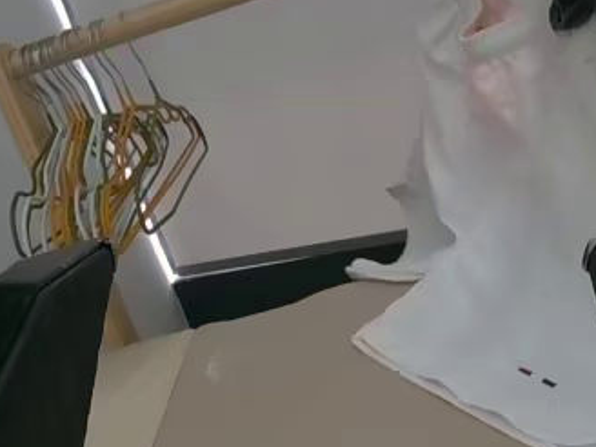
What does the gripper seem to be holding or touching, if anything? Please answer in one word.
Cloth
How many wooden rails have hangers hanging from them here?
Just one
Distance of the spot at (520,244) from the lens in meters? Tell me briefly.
About 0.620 m.
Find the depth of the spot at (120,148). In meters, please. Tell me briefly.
Close to 0.705 m.
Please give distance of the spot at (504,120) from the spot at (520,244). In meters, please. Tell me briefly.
Roughly 0.106 m in a straight line.
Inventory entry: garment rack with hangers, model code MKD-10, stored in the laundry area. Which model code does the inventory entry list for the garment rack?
The garment rack's model code is listed as MKD-10.
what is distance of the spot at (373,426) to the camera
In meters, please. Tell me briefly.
Close to 0.513 m.
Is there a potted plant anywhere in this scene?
No, there is no potted plant in view.
